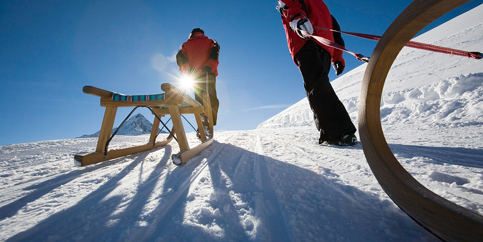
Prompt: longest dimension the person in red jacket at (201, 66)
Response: approximately 1.60 m

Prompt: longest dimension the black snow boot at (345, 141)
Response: approximately 0.26 m

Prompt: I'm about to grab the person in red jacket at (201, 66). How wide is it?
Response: approximately 0.62 m

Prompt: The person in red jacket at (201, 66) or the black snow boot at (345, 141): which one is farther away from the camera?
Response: the person in red jacket

